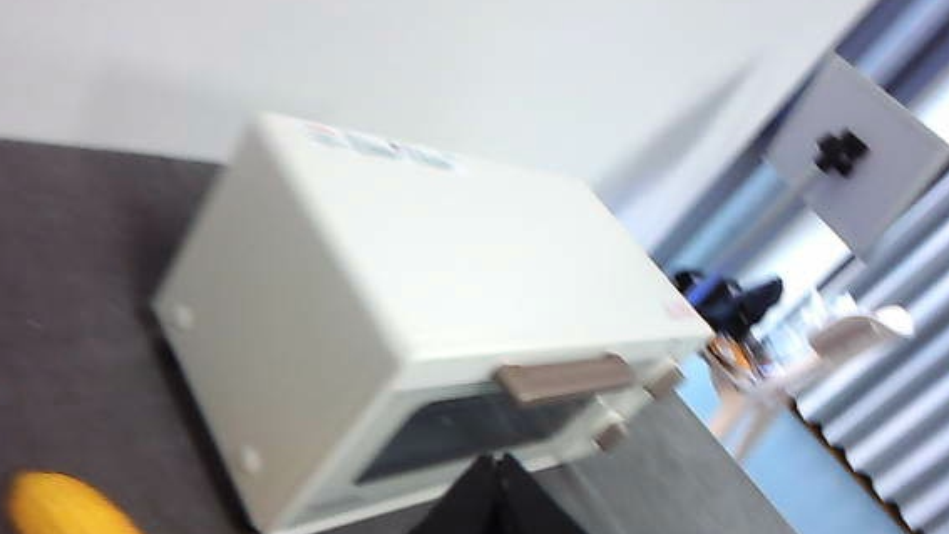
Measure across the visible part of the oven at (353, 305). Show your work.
Real span ≈ 38.8 cm
Edge pixels: (177, 356), (624, 229)
Span in the image = √((624 - 177)² + (356 - 229)²) = 465 px
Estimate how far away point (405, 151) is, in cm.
55.1
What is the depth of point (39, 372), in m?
0.492
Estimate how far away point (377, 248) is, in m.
0.437
